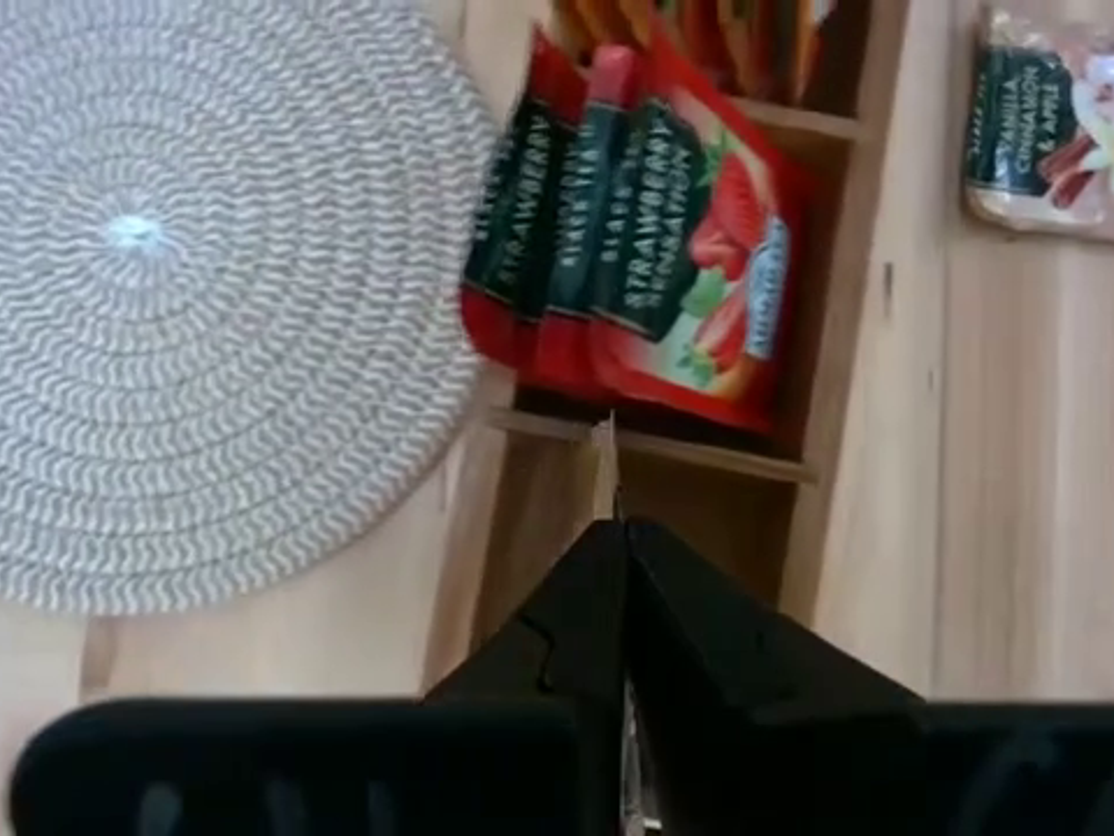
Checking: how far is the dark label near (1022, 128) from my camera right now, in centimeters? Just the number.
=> 21.0
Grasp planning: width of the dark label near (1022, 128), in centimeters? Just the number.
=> 2.9
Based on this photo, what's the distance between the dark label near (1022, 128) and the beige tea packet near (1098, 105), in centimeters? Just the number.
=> 2.3
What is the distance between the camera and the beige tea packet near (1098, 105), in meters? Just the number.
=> 0.210
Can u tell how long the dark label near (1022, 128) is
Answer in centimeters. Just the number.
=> 4.3
